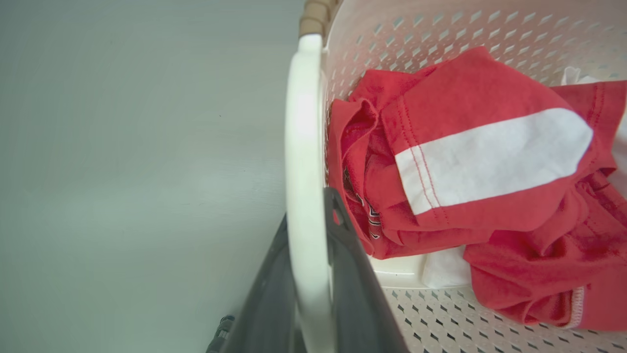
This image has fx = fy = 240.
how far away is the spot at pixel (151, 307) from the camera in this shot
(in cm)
roughly 34.8 cm

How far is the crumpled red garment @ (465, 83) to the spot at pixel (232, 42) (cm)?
roughly 35.1 cm

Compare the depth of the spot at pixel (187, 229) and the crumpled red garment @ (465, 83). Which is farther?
the spot at pixel (187, 229)

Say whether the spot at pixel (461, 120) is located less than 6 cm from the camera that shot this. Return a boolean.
false

